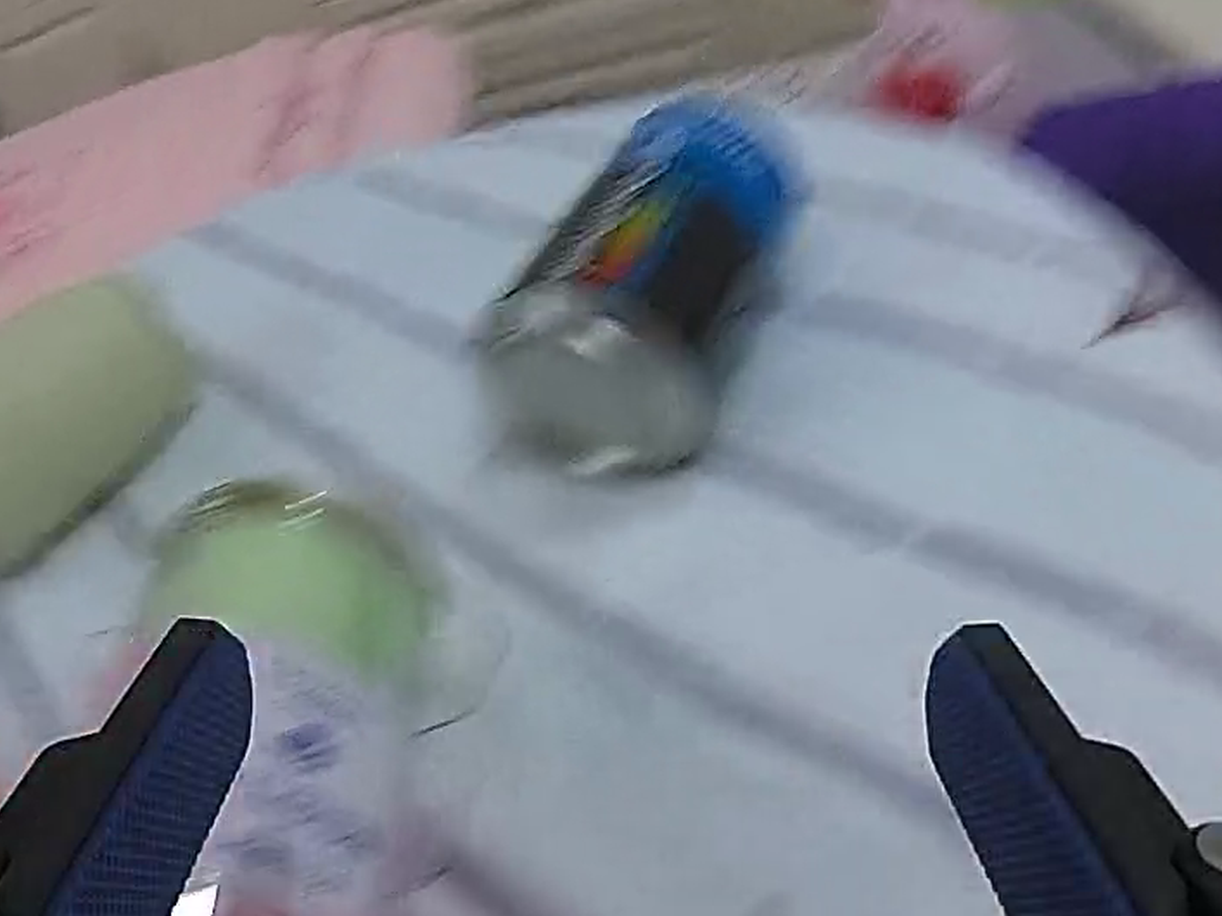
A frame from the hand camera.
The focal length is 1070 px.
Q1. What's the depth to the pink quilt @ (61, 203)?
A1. That's 1214 millimeters.

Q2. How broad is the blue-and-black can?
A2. It measures about 61 millimeters.

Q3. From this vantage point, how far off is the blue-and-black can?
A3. Estimated at 267 millimeters.

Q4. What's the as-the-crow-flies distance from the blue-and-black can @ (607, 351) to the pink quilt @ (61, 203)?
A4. Looks like 1170 millimeters.

